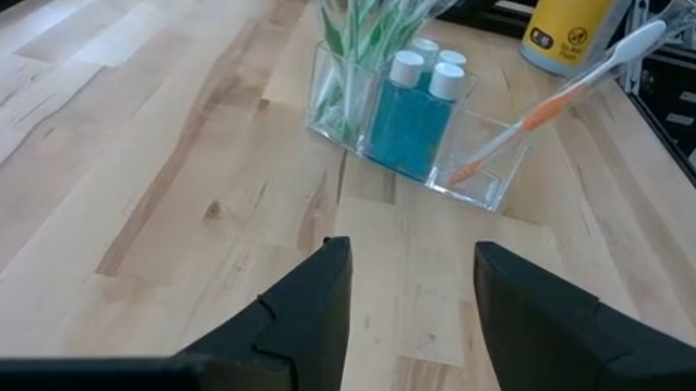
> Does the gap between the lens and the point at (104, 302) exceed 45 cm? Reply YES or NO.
NO
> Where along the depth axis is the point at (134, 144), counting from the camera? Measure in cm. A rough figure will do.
Depth: 32 cm.
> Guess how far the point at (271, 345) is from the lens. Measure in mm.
Its depth is about 63 mm.
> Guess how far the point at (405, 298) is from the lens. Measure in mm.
It's roughly 273 mm from the lens.
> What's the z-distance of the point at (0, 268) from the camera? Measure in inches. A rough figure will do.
Around 10 in.
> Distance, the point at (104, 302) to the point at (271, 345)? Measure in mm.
Roughly 214 mm in a straight line.
